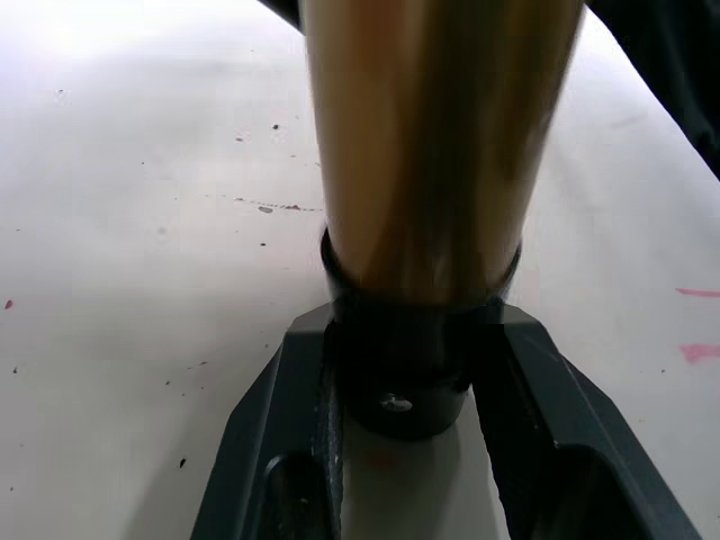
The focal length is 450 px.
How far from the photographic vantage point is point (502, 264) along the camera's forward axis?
0.214ft

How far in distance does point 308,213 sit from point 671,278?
103 mm

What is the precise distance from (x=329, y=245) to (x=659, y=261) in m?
0.106

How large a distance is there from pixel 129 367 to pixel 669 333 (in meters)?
0.128

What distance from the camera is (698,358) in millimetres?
104

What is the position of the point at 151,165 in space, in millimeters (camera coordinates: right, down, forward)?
(-68, -34, 142)

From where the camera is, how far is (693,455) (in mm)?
89

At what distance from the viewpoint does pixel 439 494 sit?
0.272ft

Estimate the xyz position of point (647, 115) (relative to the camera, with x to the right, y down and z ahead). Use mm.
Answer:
(117, -64, 179)

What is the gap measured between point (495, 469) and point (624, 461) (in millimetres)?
23

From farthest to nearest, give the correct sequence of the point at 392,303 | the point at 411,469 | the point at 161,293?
the point at 161,293 > the point at 411,469 > the point at 392,303

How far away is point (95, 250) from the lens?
11.8 centimetres

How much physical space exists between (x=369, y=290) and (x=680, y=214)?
0.126 m

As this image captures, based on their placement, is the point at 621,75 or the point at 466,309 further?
the point at 621,75

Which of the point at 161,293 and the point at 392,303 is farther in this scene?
the point at 161,293

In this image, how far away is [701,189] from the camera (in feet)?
0.486

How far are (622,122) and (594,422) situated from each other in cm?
15.7

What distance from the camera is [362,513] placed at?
81 millimetres

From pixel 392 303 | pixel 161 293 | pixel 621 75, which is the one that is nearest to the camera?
pixel 392 303

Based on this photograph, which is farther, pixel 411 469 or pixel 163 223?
pixel 163 223

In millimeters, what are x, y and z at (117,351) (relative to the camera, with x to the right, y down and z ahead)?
(-55, 18, 99)

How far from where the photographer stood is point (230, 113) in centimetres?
16.2

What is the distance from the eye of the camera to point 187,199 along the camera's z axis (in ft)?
0.434
